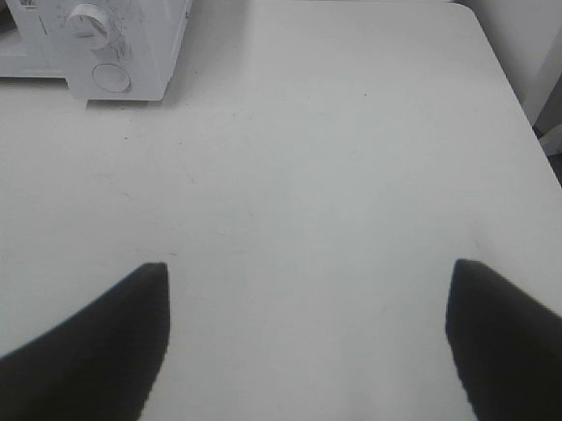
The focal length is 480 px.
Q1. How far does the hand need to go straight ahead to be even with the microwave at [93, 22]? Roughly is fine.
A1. roughly 35 centimetres

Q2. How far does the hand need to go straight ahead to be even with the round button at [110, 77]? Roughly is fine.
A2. roughly 39 centimetres

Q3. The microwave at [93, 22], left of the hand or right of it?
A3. left

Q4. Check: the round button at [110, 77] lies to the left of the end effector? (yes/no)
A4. yes

